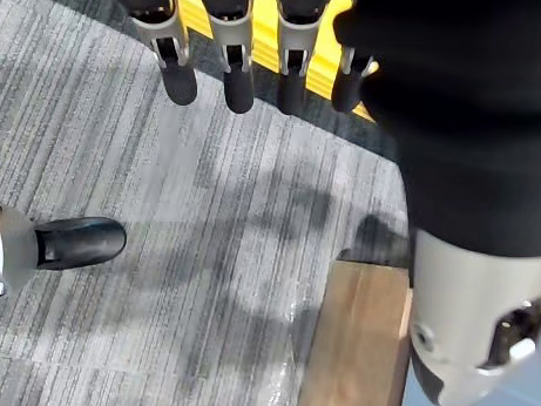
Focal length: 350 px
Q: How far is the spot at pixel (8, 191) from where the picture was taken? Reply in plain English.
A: Somewhere near 486 millimeters.
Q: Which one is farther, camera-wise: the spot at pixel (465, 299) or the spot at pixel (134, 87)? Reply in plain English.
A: the spot at pixel (134, 87)
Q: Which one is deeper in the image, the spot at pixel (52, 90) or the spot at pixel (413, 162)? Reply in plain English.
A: Looks like the spot at pixel (52, 90).
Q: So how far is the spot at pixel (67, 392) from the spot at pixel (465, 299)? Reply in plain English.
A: I'd say 580 millimeters.
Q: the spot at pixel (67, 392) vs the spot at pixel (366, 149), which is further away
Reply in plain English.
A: Looks like the spot at pixel (366, 149).
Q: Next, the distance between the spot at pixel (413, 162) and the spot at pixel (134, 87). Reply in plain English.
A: It comes to 566 millimeters.
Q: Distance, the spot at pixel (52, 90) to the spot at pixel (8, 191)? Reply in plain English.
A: That's roughly 153 millimeters.
